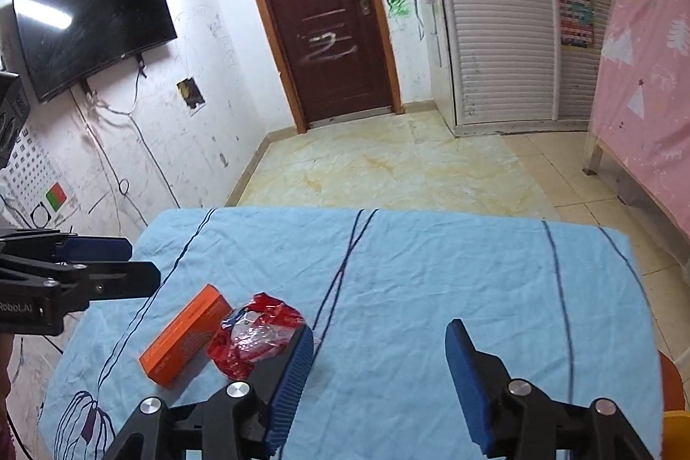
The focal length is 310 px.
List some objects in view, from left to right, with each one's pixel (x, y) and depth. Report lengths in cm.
orange box: [194, 327]; 19.7 cm
red plastic bag: [263, 328]; 18.1 cm

